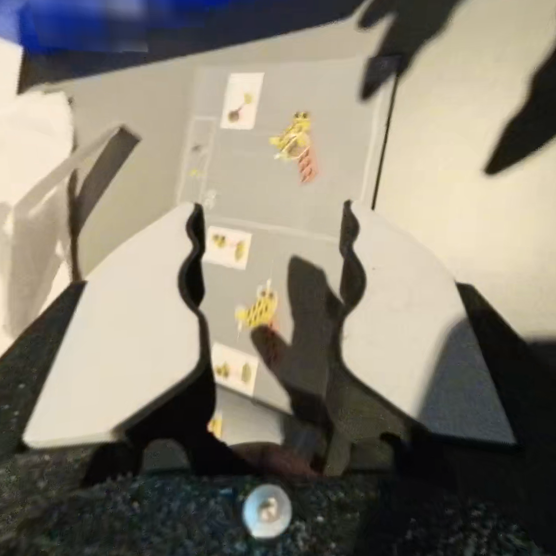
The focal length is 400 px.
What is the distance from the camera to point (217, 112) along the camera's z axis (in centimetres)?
23.4

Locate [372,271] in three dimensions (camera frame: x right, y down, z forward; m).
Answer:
(0.022, -0.002, 0.095)

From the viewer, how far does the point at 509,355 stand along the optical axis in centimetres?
7.7

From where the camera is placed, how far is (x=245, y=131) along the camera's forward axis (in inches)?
8.84

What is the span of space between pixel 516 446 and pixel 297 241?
0.509 feet

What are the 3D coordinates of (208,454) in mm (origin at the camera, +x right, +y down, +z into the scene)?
(-15, 38, 91)

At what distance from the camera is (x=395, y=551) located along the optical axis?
4.9 cm

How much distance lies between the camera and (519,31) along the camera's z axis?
0.164m

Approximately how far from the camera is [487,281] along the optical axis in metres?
0.173

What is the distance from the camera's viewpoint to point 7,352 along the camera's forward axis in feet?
0.247

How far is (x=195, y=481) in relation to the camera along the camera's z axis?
0.055 meters

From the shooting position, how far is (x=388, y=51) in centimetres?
19.0

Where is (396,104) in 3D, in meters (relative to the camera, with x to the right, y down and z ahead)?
(0.058, -0.086, 0.189)
